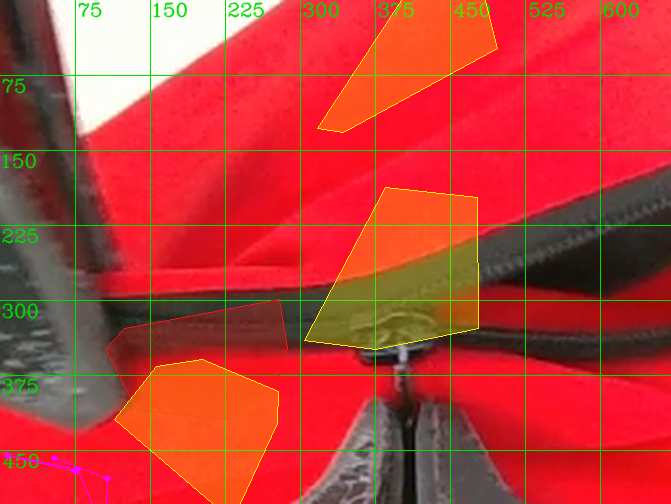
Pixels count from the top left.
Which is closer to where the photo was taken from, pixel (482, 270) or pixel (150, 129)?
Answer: Pixel (482, 270).
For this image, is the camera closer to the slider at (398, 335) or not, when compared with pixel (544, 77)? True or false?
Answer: True.
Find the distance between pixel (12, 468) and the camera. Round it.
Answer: 16 cm.
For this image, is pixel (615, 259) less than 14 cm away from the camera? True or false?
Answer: False.
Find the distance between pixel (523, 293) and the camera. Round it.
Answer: 17 cm.
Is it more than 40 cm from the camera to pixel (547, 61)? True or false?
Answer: False.
